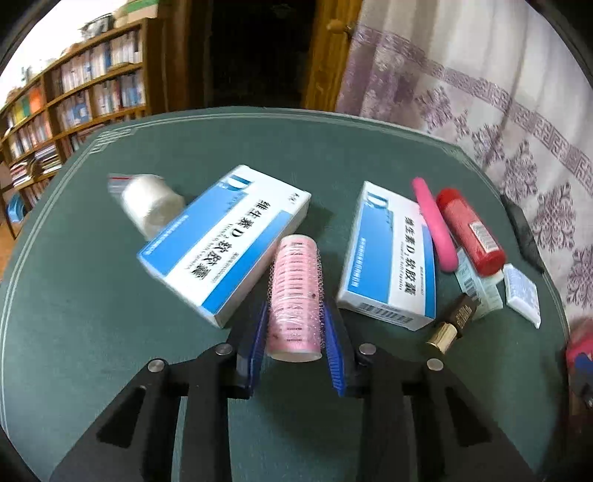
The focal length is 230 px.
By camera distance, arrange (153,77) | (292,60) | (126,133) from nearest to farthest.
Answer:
(126,133) < (153,77) < (292,60)

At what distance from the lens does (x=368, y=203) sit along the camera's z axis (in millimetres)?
165

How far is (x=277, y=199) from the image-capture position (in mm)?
154

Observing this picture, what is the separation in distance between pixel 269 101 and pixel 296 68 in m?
0.651

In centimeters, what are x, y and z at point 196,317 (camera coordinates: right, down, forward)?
(-5.8, 4.1, 12.3)

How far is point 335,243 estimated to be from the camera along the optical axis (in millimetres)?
170

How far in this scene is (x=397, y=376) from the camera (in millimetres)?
61

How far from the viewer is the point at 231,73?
7.100ft

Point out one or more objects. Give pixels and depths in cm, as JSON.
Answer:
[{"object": "pink roller", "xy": [295, 293], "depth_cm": 11.1}]

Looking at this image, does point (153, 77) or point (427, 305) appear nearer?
point (427, 305)

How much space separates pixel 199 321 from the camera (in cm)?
12.2

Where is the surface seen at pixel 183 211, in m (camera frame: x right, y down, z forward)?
(-0.072, -0.024, 0.137)

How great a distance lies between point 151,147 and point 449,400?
0.335m

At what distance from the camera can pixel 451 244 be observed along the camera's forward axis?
0.143 metres

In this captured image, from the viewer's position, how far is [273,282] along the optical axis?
0.122 m

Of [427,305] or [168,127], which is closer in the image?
[427,305]

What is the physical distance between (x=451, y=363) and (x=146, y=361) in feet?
0.658
